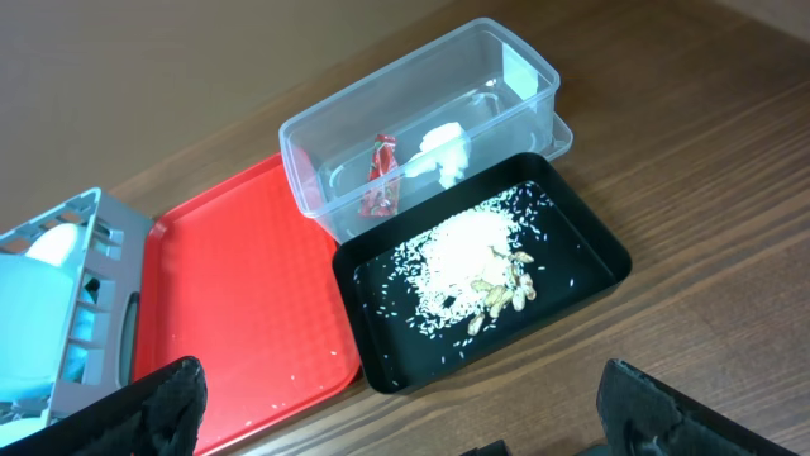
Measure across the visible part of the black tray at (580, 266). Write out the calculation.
True span: about 27.0 cm
Edges: (352, 329), (590, 210)
Span in the image = sqrt((590 - 352)^2 + (329 - 210)^2) = 266 px
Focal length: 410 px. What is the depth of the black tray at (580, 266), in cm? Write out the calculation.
Depth = focal length * true span / span in the image = 410 * 27.0 / 266 = 41.6 cm
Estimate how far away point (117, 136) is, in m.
0.745
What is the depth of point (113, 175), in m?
0.797
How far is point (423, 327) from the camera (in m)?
0.432
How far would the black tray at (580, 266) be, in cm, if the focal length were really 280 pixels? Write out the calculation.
Depth = focal length * true span / span in the image = 280 * 27.0 / 266 = 28.4 cm
